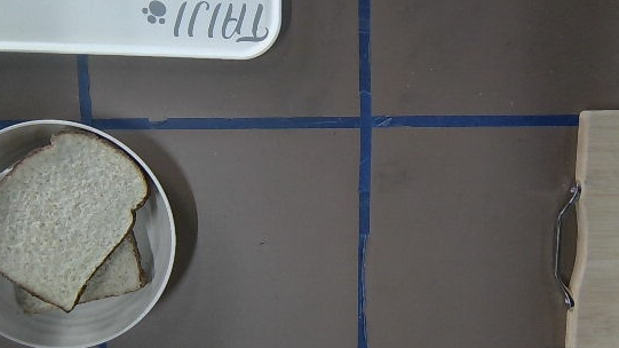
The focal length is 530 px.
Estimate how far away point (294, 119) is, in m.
0.468
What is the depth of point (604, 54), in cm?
46.2
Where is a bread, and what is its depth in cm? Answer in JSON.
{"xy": [58, 213], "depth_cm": 43.7}
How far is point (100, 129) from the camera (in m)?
0.470
